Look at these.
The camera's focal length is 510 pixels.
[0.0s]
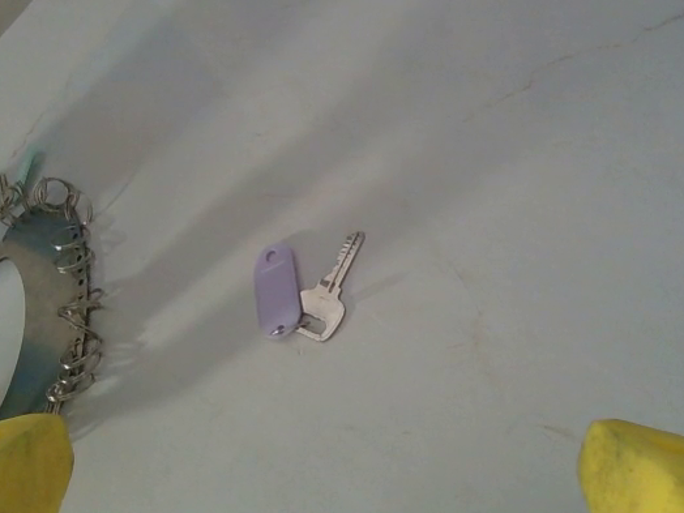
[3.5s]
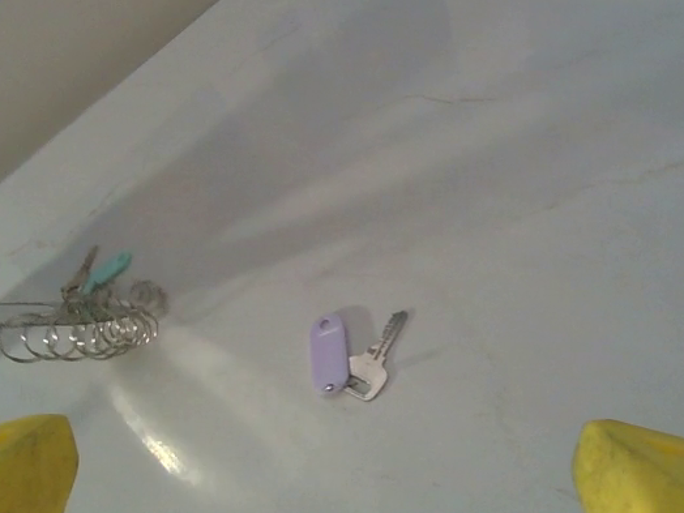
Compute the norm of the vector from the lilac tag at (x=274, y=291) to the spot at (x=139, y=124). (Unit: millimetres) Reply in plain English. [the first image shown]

The estimated distance from the spot at (x=139, y=124) to the lilac tag at (x=274, y=291) is 191 millimetres.

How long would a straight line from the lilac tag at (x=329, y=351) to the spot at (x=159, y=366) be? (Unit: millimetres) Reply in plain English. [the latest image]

The straight-line distance between the lilac tag at (x=329, y=351) and the spot at (x=159, y=366) is 116 millimetres.

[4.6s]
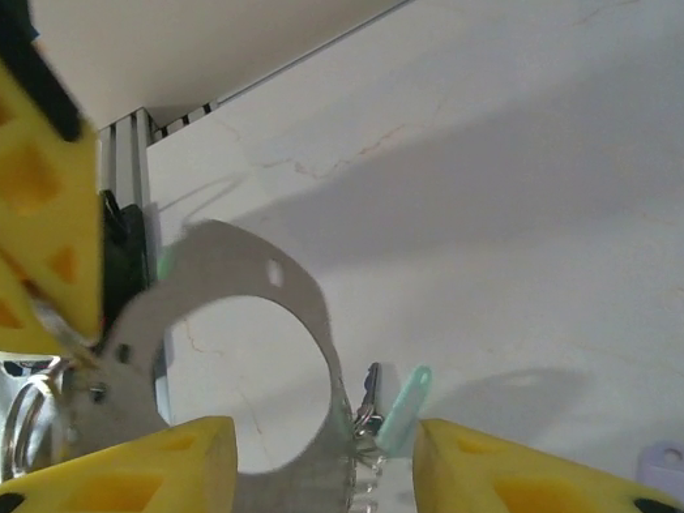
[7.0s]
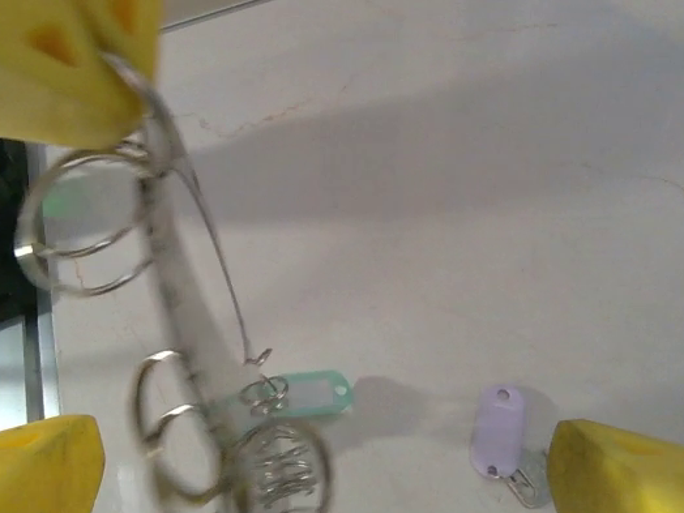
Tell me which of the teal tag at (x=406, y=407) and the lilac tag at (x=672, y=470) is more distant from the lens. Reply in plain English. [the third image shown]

In terms of distance to the camera, between the teal tag at (x=406, y=407) and the lilac tag at (x=672, y=470) the larger belongs to the teal tag.

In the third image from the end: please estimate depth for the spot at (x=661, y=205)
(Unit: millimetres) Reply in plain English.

The spot at (x=661, y=205) has a depth from the camera of 266 millimetres.

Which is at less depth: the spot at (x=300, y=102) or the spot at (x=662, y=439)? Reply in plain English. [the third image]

Out of the spot at (x=300, y=102) and the spot at (x=662, y=439), closest to the camera is the spot at (x=662, y=439).

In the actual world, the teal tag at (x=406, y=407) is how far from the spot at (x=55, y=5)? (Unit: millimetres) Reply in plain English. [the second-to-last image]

The segment joining the teal tag at (x=406, y=407) and the spot at (x=55, y=5) has a length of 552 millimetres.

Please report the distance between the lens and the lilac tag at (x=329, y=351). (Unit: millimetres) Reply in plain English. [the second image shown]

The estimated depth of the lilac tag at (x=329, y=351) from the camera is 274 millimetres.

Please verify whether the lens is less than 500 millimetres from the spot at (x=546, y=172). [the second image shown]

yep

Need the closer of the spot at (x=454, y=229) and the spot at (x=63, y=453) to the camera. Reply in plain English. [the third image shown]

Between the spot at (x=454, y=229) and the spot at (x=63, y=453), the one closer to the camera is the spot at (x=63, y=453).

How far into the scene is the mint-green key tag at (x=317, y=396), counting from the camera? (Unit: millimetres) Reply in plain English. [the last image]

The depth of the mint-green key tag at (x=317, y=396) is 276 millimetres.

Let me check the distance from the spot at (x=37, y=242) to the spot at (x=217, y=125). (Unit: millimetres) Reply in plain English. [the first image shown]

The real-world distance between the spot at (x=37, y=242) and the spot at (x=217, y=125) is approximately 144 millimetres.

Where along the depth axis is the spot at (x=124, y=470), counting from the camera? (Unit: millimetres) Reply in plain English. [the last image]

As far as I can tell, the spot at (x=124, y=470) is 257 millimetres from the camera.

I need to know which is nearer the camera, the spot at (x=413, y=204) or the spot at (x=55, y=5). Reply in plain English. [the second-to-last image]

In the depth comparison of the spot at (x=413, y=204) and the spot at (x=55, y=5), the closer one is the spot at (x=413, y=204).

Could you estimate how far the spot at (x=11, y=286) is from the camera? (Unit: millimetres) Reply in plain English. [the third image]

The distance from the camera to the spot at (x=11, y=286) is 79 millimetres.

